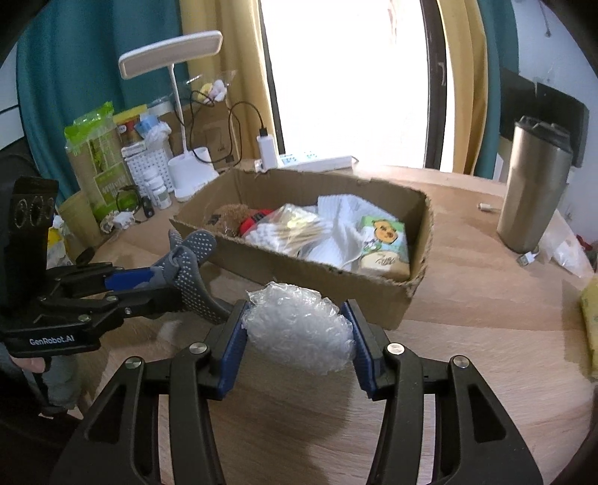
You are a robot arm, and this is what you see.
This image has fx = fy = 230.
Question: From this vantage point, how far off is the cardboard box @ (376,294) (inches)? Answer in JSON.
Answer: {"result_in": 5.6}

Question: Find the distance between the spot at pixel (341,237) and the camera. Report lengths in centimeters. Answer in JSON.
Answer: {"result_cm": 22.6}

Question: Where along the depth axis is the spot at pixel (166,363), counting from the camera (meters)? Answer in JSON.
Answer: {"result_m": 0.071}

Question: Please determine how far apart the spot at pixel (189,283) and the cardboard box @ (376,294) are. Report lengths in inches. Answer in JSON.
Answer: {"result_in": 4.8}

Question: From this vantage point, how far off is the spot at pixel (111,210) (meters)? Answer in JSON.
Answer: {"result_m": 0.401}

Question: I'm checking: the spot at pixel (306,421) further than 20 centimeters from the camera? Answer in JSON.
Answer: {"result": false}

